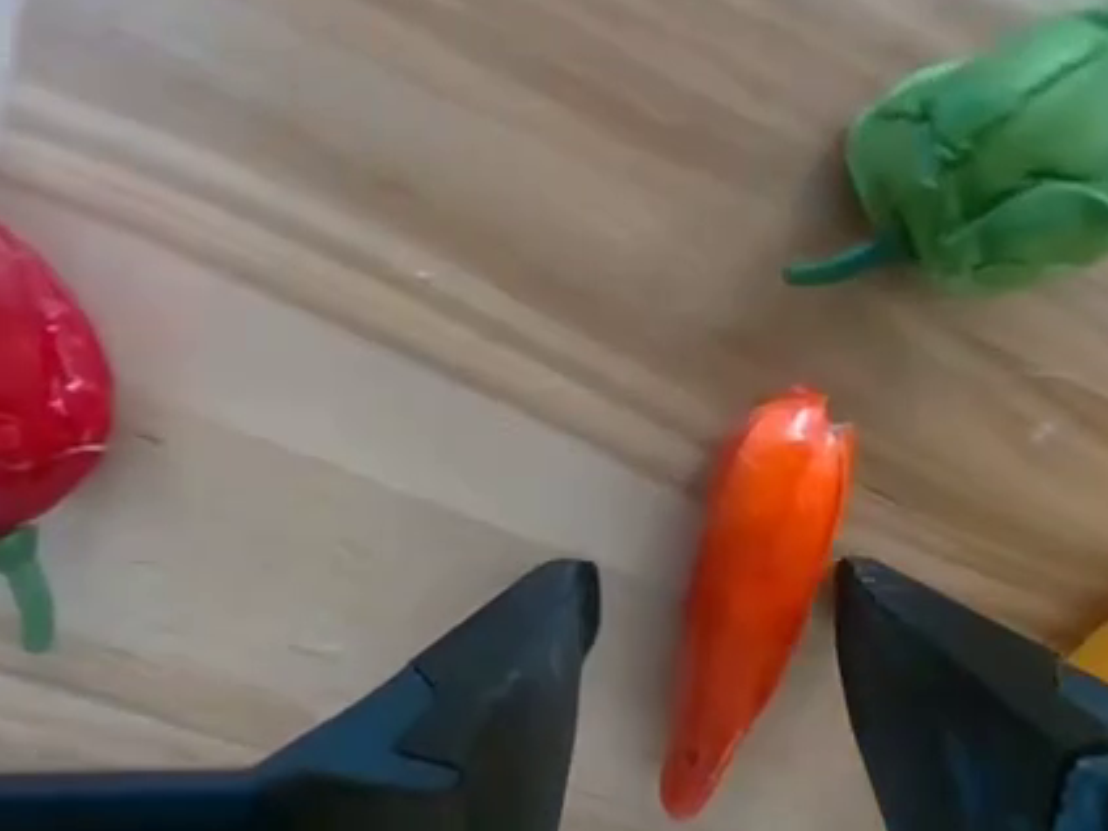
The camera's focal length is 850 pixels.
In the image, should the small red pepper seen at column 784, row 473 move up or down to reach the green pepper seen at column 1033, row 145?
up
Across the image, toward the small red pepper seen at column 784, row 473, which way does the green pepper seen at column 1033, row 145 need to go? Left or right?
left
